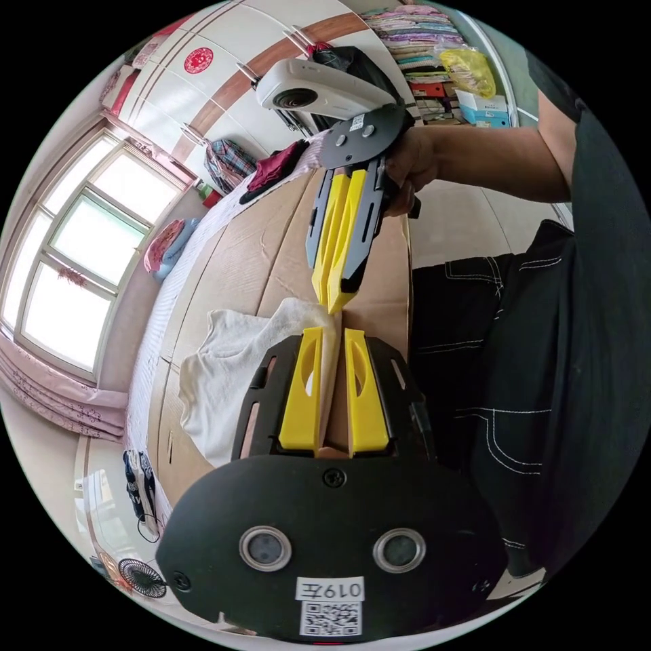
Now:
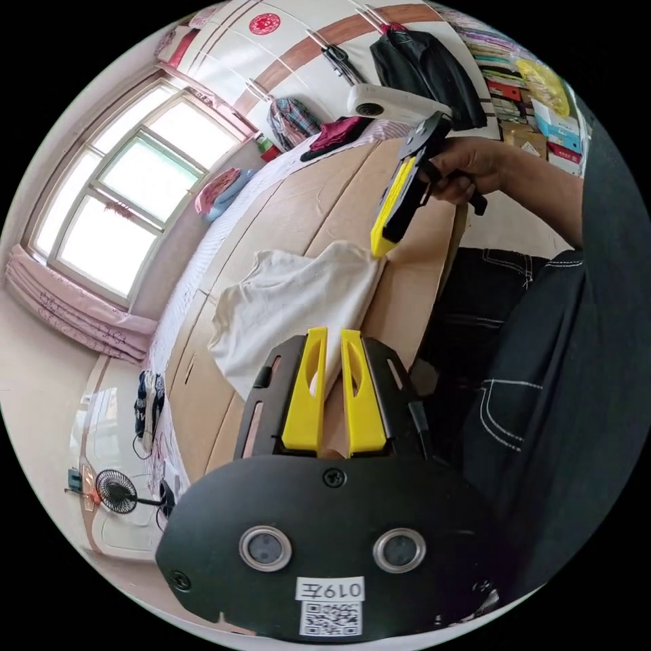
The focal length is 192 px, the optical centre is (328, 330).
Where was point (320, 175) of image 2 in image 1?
[261, 216]
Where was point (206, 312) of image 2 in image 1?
[172, 383]
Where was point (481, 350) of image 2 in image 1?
[468, 374]
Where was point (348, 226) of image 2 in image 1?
[298, 271]
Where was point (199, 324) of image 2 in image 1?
[168, 396]
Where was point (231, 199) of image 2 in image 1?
[179, 252]
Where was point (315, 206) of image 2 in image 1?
[261, 251]
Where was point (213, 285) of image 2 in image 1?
[173, 351]
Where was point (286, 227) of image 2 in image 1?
[234, 280]
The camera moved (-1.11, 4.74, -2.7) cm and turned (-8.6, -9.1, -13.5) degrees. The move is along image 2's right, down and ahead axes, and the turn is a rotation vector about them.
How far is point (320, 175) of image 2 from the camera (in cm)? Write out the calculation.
Same point in image 1: (261, 216)
Lens distortion: too large to triangulate
Estimated depth ≈ 57.4 cm
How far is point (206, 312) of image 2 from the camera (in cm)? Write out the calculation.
Same point in image 1: (172, 383)
Lens distortion: too large to triangulate
Estimated depth ≈ 67.1 cm
